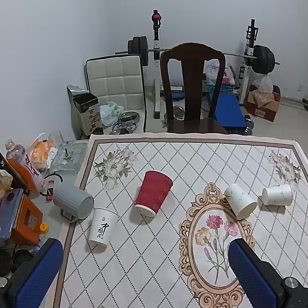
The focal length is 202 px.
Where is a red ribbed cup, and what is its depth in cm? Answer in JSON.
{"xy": [154, 193], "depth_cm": 54.3}
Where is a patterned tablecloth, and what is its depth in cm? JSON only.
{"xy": [143, 286], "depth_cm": 45.1}
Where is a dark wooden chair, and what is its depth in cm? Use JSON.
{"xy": [192, 90], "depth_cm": 120.4}
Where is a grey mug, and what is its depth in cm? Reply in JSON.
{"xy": [73, 201], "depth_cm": 53.4}
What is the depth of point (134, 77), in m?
1.283
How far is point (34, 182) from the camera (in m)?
0.607
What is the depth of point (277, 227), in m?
0.504
